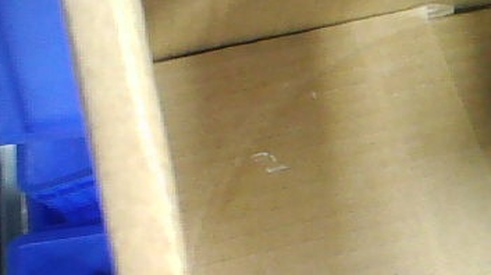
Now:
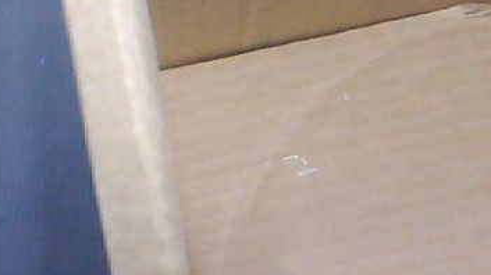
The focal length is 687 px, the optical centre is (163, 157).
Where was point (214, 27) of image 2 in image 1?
[183, 26]
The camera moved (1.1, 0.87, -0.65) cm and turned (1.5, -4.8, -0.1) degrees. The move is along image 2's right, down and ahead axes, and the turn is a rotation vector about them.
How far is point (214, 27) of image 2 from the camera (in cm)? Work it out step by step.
Same point in image 1: (183, 26)
Lens distortion: small
Without the rotation = (183, 26) rotated by (-1.5, 4.8, 0.1) degrees = (241, 44)
Parallax in x = 241 - 214 = 27 px
Pixels from centre = 241 - 163 = 78 px
Depth = (focal length · move right - pixels from centre · move ahead) / parallax = (687 · 1.1 - 78 · (-0.65)) / 27 = (755.7 - (-50.7)) / 27 = 806.4 / 27 = 29.9 cm
